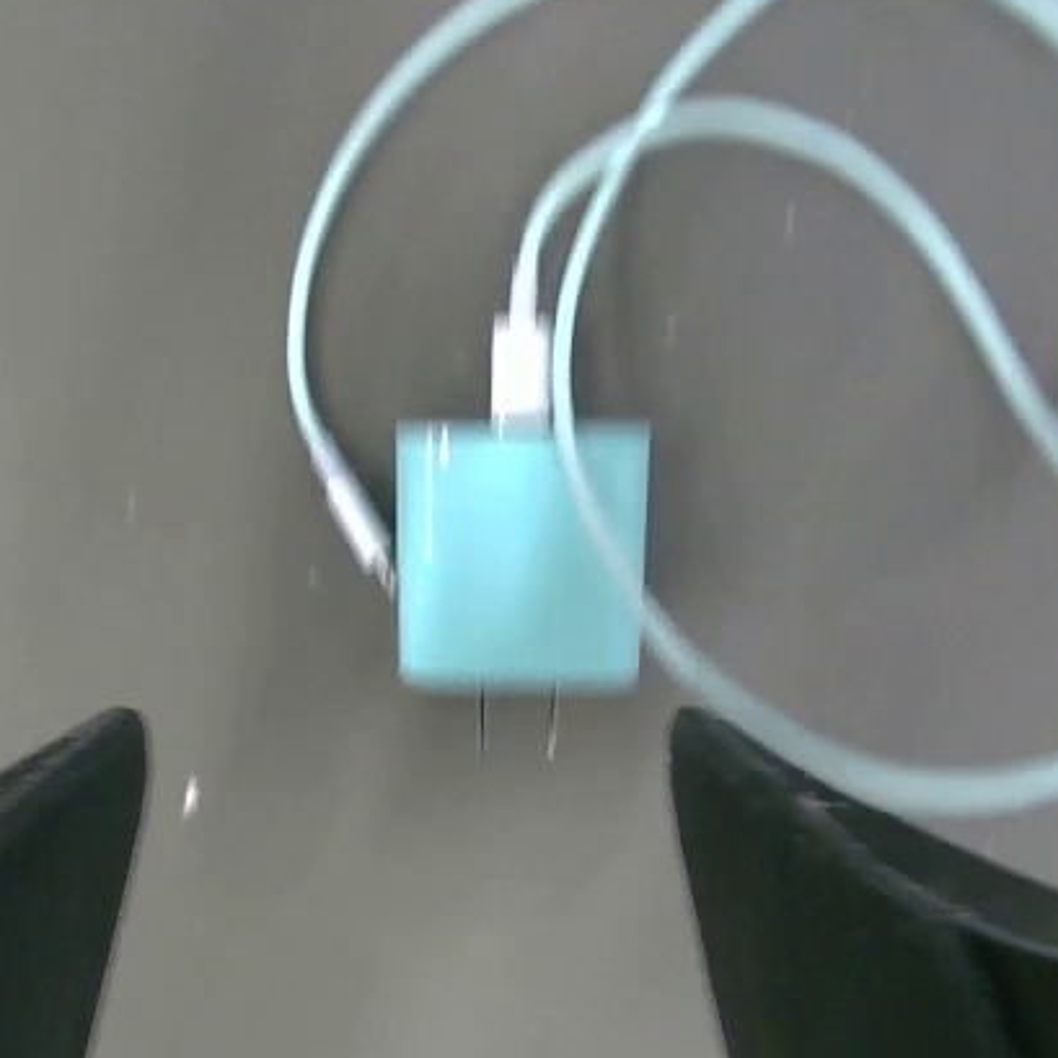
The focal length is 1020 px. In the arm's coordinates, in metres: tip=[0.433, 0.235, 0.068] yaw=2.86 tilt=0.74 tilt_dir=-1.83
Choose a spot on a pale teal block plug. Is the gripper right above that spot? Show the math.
Pale teal block plug: at (523, 588)
Spot straight below the gripper: (416, 665)
Gap right in the picture ~ 0.018 m
Gap up in the picture ~ 0.019 m
Picture right, in the arm's axes = (cos(yaw), sin(yaw)) = (cos(2.86), sin(2.86)) = (-0.961, 0.278)
Picture up, in the arm's axes = (-sin(yaw), cos(yaw)) = (-0.278, -0.961)
Move = gap right * picture right + gap up * picture up = 0.018 * (-0.961, 0.278) + 0.019 * (-0.278, -0.961) = (-0.023, -0.013) m
New position = tip + move = (0.433, 0.235) + (-0.023, -0.013) = (0.410, 0.222) m
Length of the move = sqrt((-0.023)**2 + (-0.013)**2) = 0.026 m
Lined up (within 0.02 m)? 0.026 >= 0.02, so no
